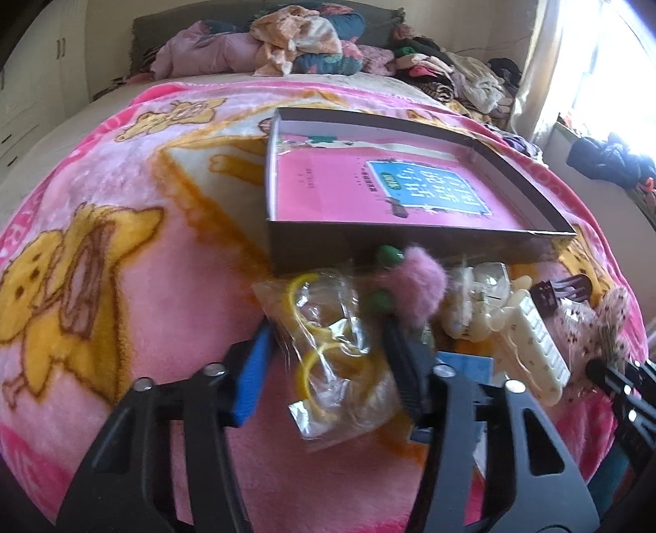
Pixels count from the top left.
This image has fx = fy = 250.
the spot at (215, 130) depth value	28 cm.
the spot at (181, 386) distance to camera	7 cm.
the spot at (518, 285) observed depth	14 cm.
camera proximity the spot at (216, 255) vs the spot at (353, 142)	The spot at (216, 255).
